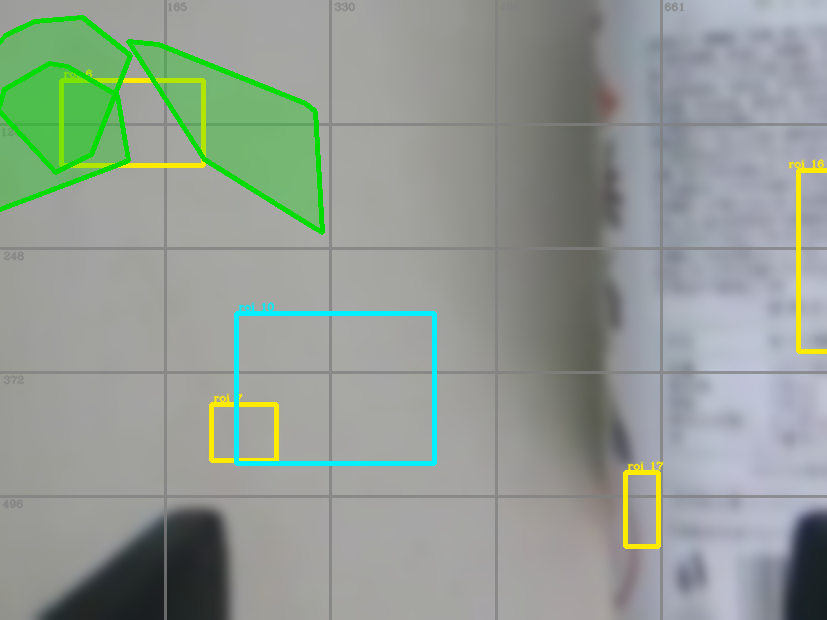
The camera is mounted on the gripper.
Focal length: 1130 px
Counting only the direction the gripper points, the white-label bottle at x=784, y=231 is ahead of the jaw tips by 7.3 cm.
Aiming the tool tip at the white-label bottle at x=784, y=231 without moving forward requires 4.5 cm right and 1.6 cm up.
